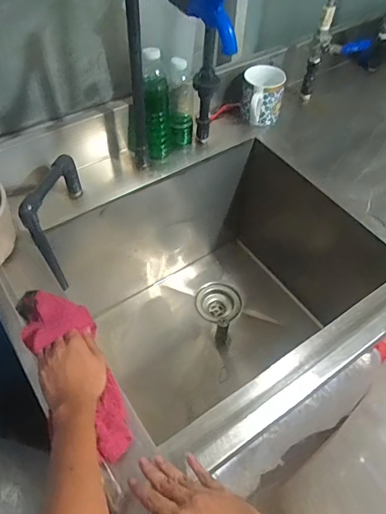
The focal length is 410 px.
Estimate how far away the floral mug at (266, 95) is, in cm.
90.3
